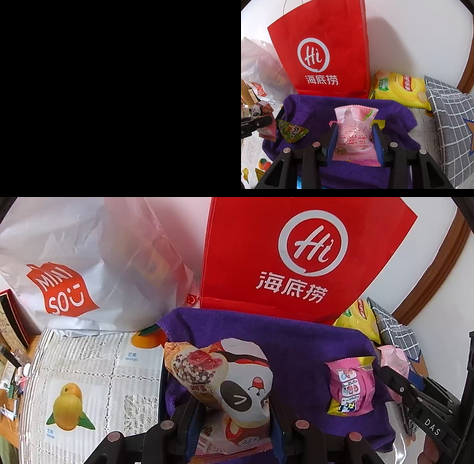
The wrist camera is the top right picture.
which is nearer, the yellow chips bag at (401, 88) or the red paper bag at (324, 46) red paper bag
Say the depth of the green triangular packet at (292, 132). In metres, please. 0.193
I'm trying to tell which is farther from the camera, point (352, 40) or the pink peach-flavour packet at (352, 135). point (352, 40)
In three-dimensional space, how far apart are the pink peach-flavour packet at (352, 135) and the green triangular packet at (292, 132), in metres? 0.186
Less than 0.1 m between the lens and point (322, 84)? nope
